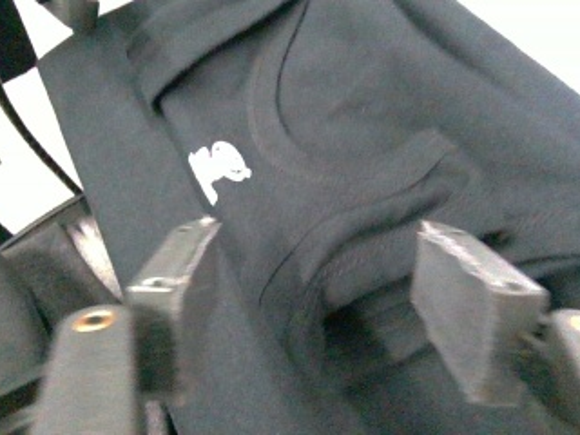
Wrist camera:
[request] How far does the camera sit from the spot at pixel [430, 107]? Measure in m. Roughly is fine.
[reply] 0.16 m
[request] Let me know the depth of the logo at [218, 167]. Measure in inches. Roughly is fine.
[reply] 7 in
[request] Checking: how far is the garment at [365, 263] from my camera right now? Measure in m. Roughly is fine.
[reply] 0.12 m
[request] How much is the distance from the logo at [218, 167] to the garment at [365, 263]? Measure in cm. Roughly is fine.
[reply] 8 cm
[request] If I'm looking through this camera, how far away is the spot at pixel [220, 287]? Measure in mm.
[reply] 166 mm
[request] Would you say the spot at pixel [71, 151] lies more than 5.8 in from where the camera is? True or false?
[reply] True
